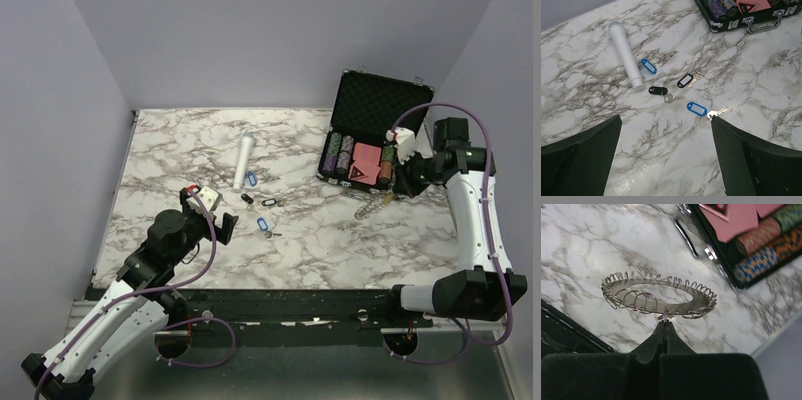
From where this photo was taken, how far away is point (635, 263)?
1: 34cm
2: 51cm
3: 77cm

1: 34cm

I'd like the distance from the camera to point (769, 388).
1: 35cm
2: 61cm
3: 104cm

1: 35cm

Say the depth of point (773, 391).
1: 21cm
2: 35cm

2: 35cm

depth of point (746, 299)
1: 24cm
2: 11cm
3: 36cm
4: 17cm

3: 36cm

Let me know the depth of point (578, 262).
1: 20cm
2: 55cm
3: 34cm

3: 34cm

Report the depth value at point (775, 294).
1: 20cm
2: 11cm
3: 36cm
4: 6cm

3: 36cm

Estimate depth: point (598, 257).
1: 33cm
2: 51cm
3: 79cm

1: 33cm

